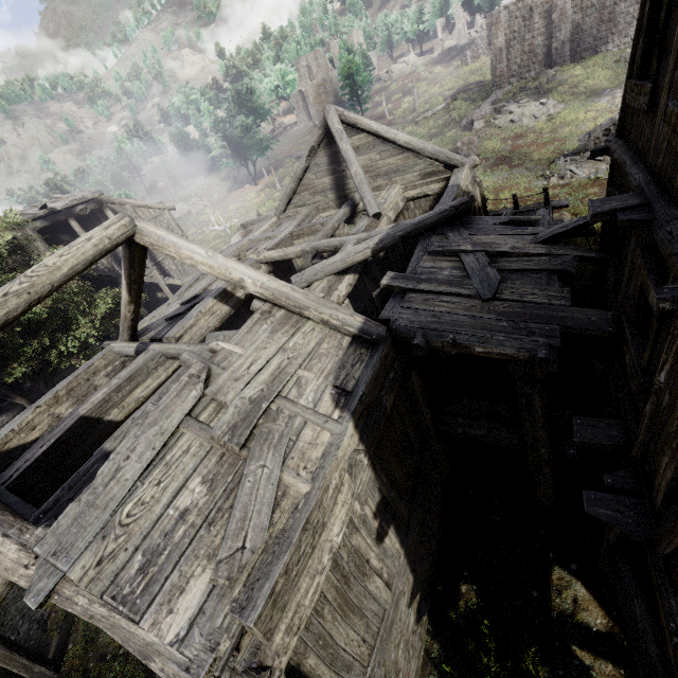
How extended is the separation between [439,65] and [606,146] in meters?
69.0

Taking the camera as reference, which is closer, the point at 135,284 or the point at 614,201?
the point at 614,201

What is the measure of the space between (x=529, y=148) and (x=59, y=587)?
28.9 meters

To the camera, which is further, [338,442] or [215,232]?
[215,232]

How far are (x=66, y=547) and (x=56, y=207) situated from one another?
906 inches

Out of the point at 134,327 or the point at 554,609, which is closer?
the point at 554,609

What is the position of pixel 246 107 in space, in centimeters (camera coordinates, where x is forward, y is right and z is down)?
(7825, -2140, -5343)

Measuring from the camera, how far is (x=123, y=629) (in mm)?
3262

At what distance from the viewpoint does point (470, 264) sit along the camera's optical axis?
22.8ft

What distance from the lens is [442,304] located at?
6258 mm

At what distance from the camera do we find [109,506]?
377cm

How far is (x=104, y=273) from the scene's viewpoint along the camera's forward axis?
22.1 metres

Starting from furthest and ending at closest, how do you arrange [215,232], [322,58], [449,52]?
[322,58] → [449,52] → [215,232]

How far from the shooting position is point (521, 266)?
6621 millimetres

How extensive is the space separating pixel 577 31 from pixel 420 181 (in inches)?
1230

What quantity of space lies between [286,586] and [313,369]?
282 cm

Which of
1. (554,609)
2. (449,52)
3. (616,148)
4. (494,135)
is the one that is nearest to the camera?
(616,148)

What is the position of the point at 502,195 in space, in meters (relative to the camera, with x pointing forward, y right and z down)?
(19.56, 9.45, -8.28)

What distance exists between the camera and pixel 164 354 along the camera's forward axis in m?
9.00

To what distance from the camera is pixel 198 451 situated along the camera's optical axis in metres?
4.34

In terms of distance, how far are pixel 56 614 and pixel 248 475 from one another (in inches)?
505

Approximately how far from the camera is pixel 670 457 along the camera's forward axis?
3199mm

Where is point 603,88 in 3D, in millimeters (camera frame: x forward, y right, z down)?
(24734, 19285, -18280)
